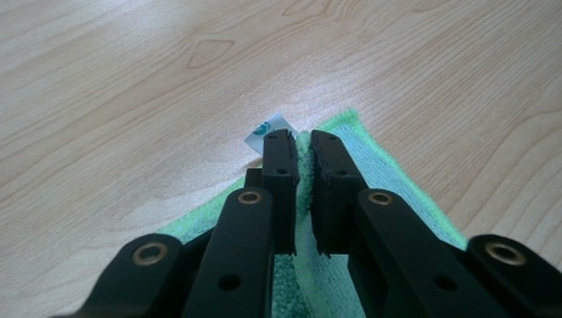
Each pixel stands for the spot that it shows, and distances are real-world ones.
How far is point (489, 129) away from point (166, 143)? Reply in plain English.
185 millimetres

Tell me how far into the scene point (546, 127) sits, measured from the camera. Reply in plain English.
Looks like 176 millimetres.

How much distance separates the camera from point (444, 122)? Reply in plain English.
169 millimetres from the camera.

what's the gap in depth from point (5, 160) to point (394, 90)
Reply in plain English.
About 38 millimetres.

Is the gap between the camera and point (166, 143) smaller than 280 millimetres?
Yes

